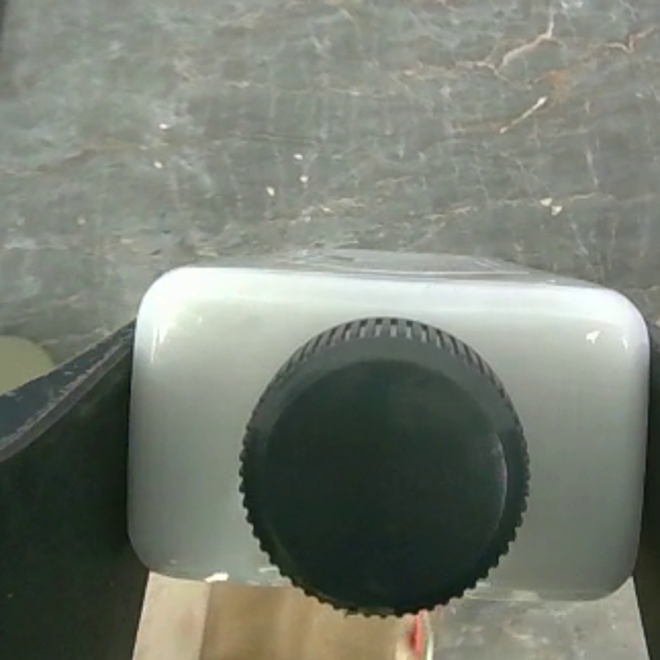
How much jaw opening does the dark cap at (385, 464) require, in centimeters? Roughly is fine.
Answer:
3 cm.
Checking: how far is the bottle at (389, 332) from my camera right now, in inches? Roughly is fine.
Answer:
4 in.
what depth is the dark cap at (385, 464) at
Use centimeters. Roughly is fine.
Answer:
9 cm.
